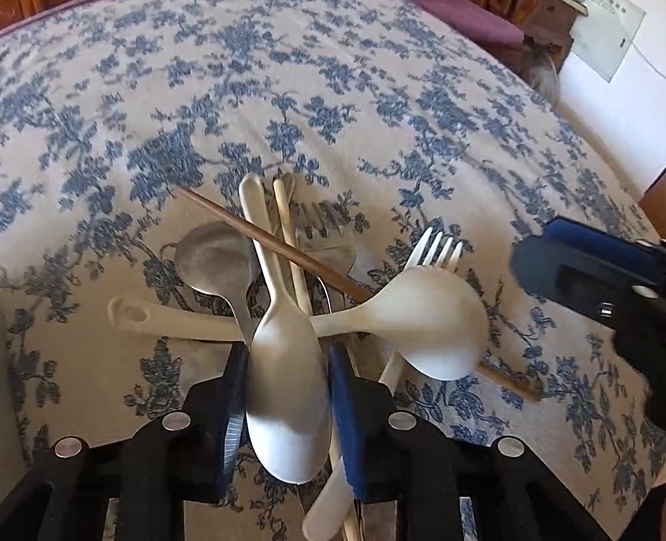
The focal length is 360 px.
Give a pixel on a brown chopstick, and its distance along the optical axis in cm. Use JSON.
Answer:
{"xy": [279, 251], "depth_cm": 16.4}

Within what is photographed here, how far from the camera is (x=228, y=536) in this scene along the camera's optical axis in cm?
10.9

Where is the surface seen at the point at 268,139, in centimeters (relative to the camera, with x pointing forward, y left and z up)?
(22.3, 4.1, 8.6)

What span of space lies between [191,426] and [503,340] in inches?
6.33

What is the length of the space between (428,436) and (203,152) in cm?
20.2

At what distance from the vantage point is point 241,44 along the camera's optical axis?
0.963 feet

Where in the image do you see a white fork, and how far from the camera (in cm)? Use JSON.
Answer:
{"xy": [393, 371], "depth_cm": 15.7}

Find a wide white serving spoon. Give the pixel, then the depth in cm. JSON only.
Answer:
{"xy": [432, 327], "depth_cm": 14.2}

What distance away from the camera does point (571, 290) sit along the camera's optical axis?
0.323 feet

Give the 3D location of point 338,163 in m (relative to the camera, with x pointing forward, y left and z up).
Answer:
(0.221, -0.004, 0.067)

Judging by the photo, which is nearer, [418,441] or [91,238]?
[418,441]

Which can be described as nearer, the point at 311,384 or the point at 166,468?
the point at 166,468

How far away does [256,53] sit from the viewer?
0.281 metres

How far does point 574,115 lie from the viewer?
1343 millimetres

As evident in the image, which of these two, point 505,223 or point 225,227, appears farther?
point 505,223

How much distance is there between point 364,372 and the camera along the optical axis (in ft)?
0.511

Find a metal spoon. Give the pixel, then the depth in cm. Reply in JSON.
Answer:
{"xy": [214, 263], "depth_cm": 16.7}

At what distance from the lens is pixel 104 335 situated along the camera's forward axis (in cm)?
14.0

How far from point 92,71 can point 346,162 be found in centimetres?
26.2

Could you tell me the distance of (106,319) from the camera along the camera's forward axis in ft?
0.472

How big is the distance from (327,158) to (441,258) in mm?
98
